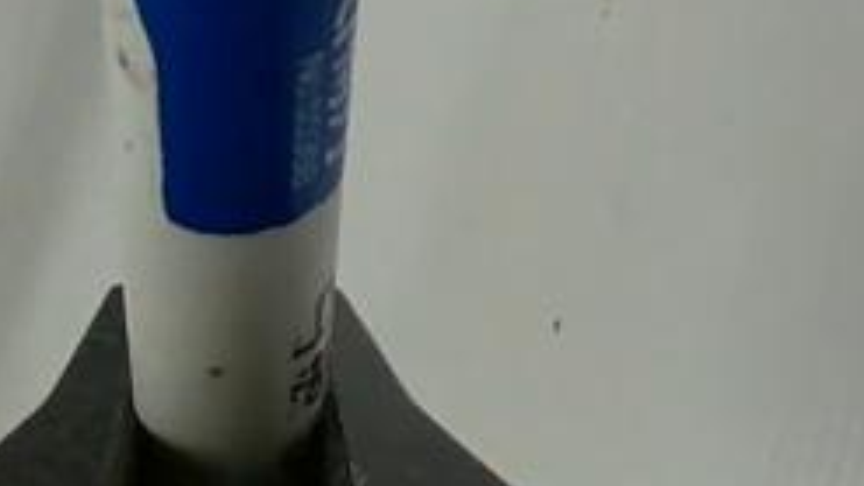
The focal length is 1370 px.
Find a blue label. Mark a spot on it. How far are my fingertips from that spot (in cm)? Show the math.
Where the fingertips would meet: pixel (234, 321), depth: about 14.9 cm
Blue label: pixel (246, 57), depth: about 7.5 cm
Ahead = object depth - fingertip depth = 7.5 - 14.9 = -7.4 cm
Right of the fingertips: about 0.2 cm
Down from the fingertips: about -2.5 cm
Total distance = sqrt(ahead^2 + right^2 + down^2) = sqrt((-7.4)^2 + 0.2^2 + (-2.5)^2) = 7.8 cm
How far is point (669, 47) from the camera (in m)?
0.378
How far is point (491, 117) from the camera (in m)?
0.412
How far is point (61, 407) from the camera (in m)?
0.108
